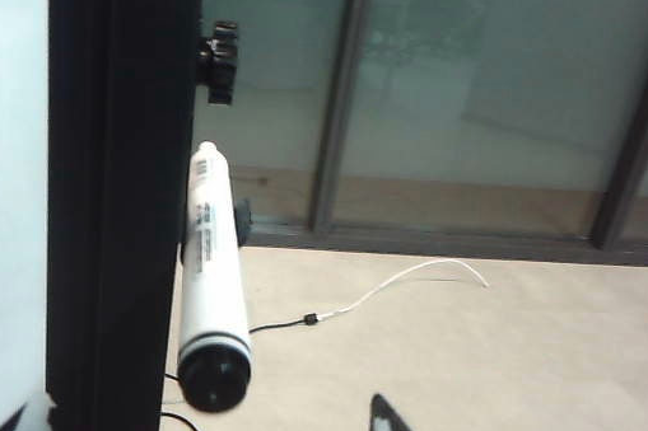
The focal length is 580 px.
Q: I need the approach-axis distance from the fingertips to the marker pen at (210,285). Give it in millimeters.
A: 41
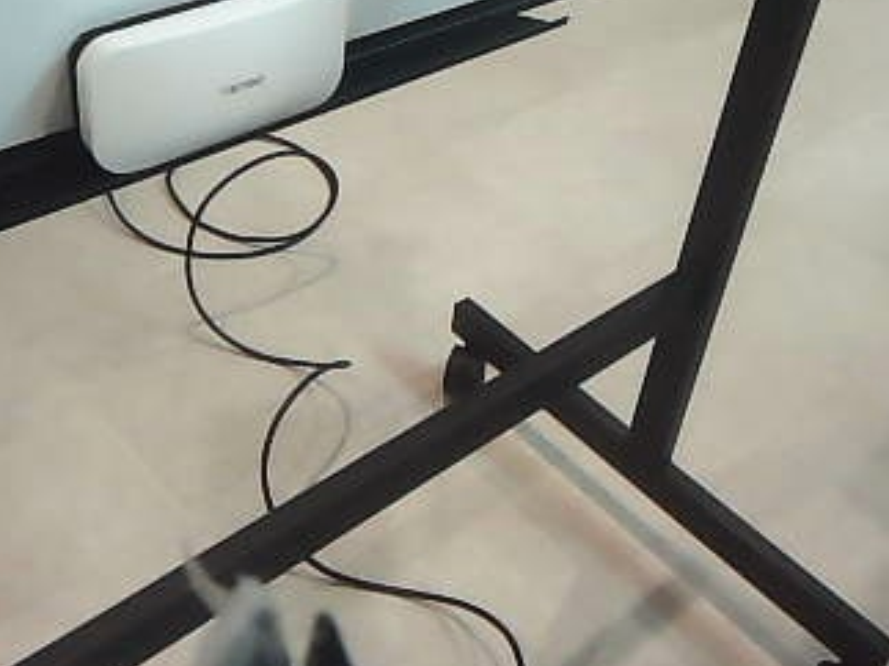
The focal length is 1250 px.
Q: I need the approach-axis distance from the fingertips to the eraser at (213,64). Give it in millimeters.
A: 411
